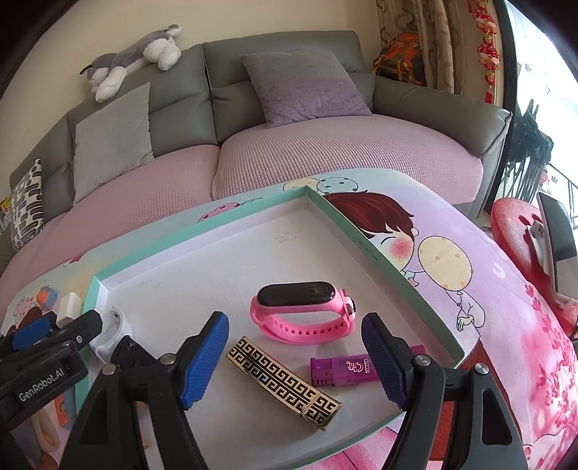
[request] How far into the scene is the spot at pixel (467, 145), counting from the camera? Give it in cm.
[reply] 48.1 cm
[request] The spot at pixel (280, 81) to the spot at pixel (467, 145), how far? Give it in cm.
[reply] 66.2 cm
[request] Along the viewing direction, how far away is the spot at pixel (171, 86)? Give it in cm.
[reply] 62.7 cm
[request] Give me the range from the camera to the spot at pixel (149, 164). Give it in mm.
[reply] 599 mm
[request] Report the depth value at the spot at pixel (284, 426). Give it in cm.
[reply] 11.1 cm
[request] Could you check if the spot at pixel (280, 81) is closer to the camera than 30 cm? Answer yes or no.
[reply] no
